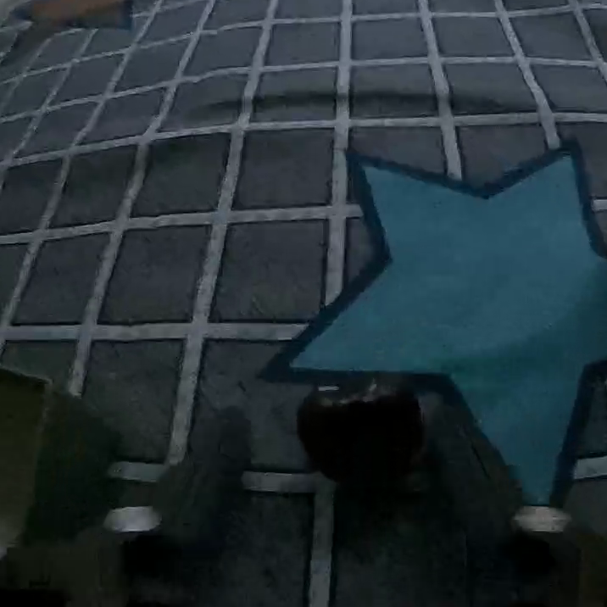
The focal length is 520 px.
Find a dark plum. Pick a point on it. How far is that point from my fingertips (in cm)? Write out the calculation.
Where the fingertips would meet: pixel (336, 421), depth ~ 13.1 cm
Dark plum: pixel (363, 436), depth ~ 11.0 cm
Forward = object depth - fingertip depth = 11.0 - 13.1 = -2.1 cm
Right of the fingertips ~ 0.6 cm
Down from the fingertips ~ -0.2 cm
Straight-line distance = sqrt(forward**2 + right**2 + down**2) = sqrt((-2.1)**2 + 0.6**2 + (-0.2)**2) = 2.2 cm
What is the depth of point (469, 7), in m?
0.229
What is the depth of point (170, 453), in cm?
12.7
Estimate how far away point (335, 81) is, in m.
0.203
